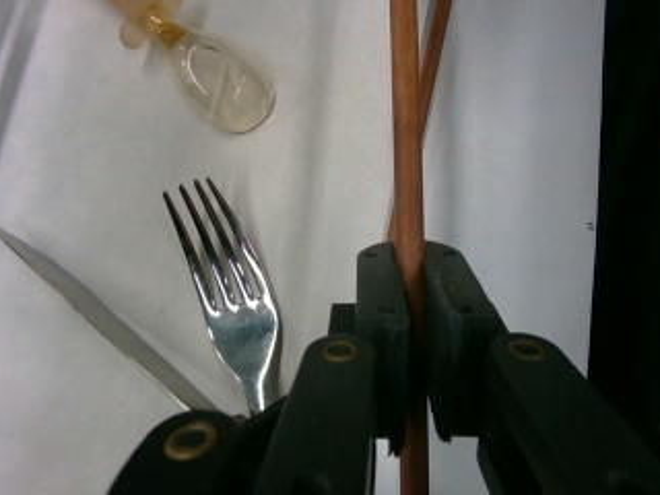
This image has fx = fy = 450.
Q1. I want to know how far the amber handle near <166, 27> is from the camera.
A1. Around 0.162 metres.

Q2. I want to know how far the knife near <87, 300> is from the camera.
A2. Around 0.160 metres.

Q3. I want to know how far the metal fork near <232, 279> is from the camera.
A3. Around 0.155 metres.

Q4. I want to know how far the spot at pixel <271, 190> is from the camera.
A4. Around 0.161 metres.

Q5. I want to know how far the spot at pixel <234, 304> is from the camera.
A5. Around 0.153 metres.

